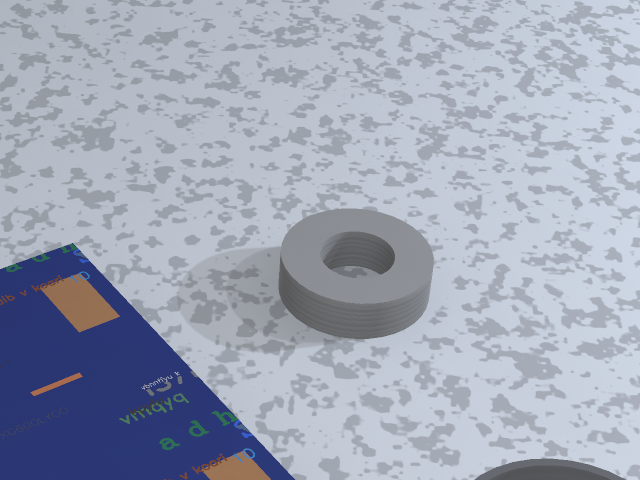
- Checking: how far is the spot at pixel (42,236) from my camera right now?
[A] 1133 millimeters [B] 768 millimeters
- B
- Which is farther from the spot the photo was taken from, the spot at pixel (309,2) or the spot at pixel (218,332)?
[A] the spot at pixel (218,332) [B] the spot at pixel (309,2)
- B
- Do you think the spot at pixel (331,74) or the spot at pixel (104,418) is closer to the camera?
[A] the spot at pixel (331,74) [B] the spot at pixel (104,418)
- B
